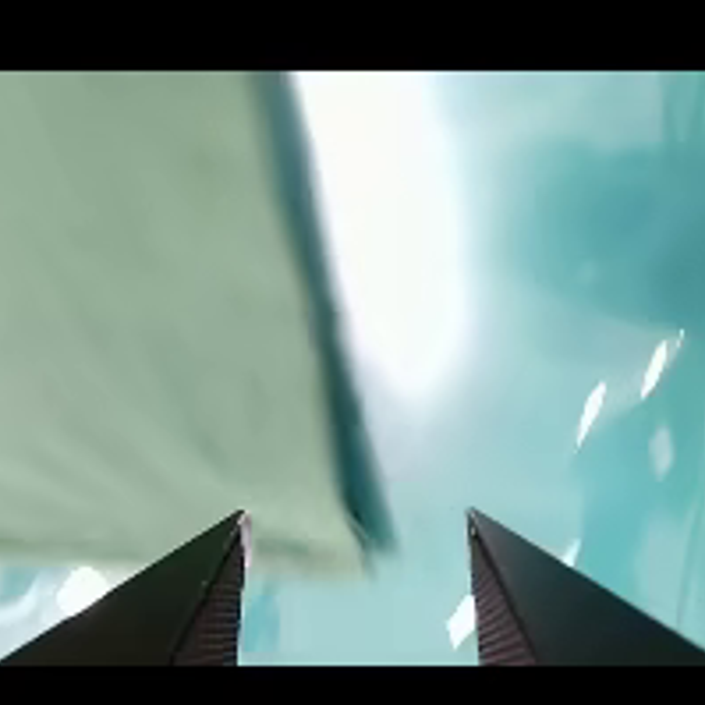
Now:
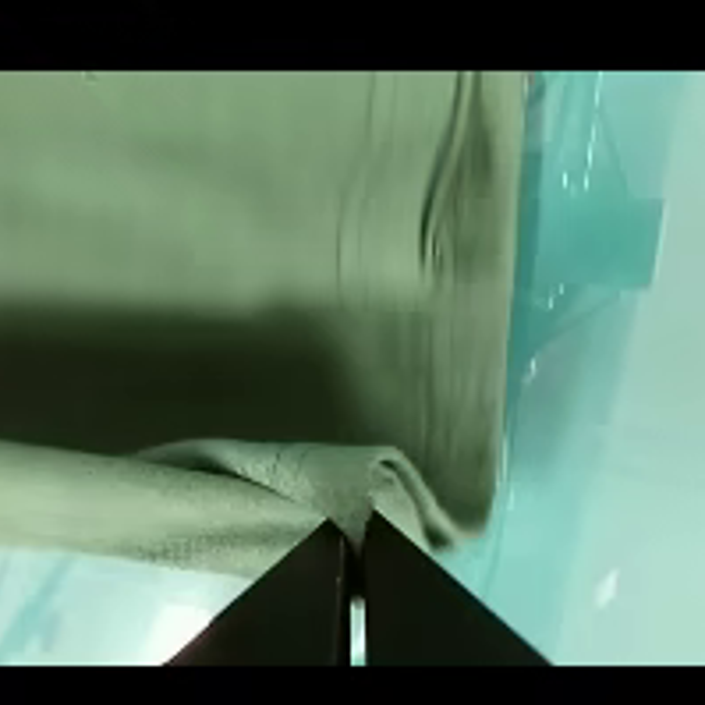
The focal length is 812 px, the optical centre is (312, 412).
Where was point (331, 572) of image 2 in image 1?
on the gripper
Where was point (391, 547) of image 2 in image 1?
on the gripper
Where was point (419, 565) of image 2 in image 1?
on the gripper
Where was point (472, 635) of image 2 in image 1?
on the gripper
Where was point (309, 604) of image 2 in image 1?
on the gripper
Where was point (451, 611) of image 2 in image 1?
on the gripper
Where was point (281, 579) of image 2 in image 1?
on the gripper
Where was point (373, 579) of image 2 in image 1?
on the gripper
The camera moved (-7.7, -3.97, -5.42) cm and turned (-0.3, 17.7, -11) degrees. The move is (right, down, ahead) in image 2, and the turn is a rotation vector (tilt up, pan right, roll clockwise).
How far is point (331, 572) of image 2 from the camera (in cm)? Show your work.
Match in image 1: it moves with the camera, so can't triangulate
Depth ~ 13.4 cm
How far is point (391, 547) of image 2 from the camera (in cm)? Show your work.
Match in image 1: it moves with the camera, so can't triangulate
Depth ~ 14.6 cm
